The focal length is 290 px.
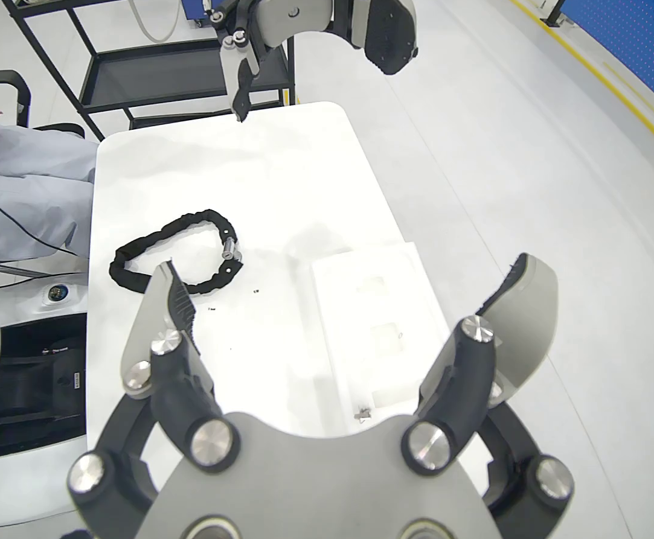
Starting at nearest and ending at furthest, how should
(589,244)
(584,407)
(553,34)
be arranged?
(584,407)
(589,244)
(553,34)

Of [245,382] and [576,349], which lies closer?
[245,382]

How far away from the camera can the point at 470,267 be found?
49.67 inches

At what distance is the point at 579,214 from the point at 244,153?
1728 mm

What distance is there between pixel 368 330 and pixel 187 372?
42.3 centimetres

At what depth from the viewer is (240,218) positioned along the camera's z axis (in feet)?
1.903

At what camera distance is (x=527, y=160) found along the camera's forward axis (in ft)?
5.114

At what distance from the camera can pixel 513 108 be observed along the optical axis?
174.4 cm

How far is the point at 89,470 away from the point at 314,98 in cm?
190.7

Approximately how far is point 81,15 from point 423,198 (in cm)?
283.3

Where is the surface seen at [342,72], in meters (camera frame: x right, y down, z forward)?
(0.089, -1.300, 1.764)

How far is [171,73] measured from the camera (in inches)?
41.11

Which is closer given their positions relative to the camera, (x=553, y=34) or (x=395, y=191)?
(x=395, y=191)

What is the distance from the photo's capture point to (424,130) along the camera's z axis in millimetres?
1595

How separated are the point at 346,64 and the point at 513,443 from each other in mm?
2246

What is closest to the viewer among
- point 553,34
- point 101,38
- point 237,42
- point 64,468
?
point 237,42

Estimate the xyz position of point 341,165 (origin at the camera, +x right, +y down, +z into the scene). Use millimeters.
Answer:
(29, -240, 647)

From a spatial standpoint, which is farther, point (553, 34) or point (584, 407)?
point (553, 34)

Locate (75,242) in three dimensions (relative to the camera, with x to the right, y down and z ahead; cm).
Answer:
(-62.8, -6.4, 69.2)

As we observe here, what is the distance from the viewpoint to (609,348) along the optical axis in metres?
1.140

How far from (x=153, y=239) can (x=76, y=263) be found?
1.708 ft

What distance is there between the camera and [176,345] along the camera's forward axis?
8.8 centimetres

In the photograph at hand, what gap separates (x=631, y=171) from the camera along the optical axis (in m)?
1.599
